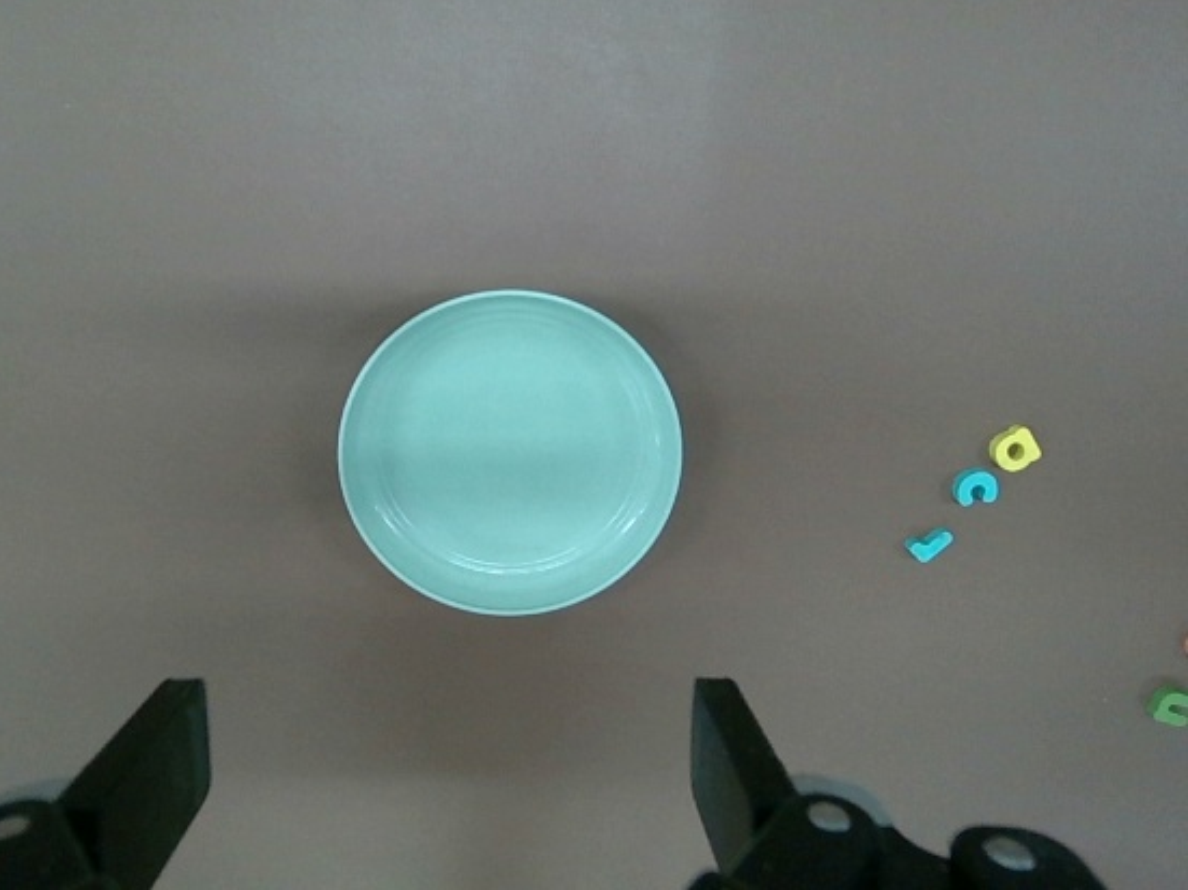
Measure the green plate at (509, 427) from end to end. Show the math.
Actual span: about 19.6 cm
Edge pixels: (339, 453), (680, 453)
Span in the image = 680 - 339 = 341 px
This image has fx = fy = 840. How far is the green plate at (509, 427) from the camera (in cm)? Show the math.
Depth = focal length * actual span / span in the image = 840 * 19.6 / 341 = 48.3 cm
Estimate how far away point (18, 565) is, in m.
0.522
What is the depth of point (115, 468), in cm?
50.6
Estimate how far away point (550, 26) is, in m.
0.447
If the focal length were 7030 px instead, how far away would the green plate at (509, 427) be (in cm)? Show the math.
Depth = focal length * actual span / span in the image = 7030 * 19.6 / 341 = 404.1 cm
